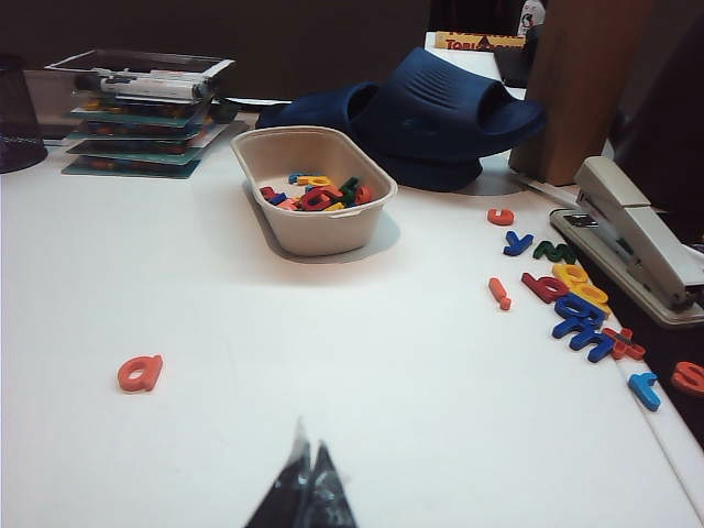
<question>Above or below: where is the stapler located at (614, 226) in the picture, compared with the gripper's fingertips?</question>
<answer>above</answer>
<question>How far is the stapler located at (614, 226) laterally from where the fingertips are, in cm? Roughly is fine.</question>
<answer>20 cm right</answer>
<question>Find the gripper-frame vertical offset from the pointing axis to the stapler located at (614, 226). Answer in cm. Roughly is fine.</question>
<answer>10 cm down</answer>
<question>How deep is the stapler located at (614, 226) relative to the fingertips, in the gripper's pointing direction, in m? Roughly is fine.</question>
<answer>0.29 m</answer>
